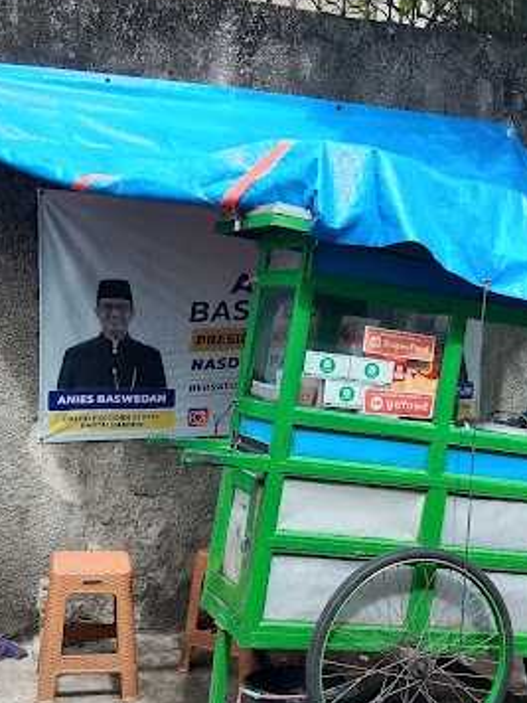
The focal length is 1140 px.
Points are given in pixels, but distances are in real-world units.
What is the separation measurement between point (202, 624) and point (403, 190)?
2.49m

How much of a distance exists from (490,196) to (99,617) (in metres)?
2.85

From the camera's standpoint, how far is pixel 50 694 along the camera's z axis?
15.7 feet

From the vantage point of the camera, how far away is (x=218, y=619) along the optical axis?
4.39 metres

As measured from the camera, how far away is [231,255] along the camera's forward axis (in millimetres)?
5664

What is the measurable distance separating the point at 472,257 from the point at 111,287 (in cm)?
200

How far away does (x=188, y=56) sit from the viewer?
5573 millimetres

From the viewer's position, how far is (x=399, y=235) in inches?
157

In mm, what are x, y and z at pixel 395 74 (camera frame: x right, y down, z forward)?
(705, -1478, 6028)

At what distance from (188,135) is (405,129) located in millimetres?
1265

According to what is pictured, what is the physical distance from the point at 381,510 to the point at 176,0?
8.97ft

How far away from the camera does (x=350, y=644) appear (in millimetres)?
4243

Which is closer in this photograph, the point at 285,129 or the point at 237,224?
the point at 237,224

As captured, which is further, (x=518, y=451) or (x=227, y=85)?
(x=227, y=85)

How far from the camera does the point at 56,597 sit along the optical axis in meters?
4.72

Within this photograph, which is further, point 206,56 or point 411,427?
point 206,56

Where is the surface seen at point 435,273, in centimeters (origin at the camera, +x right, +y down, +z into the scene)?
(66, -30, 433)

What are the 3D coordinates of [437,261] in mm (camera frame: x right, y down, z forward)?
(636, -329, 4127)

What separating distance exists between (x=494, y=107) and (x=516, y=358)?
1.40 meters

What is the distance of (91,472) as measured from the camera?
5.52 m

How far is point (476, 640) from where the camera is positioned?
4.45 metres
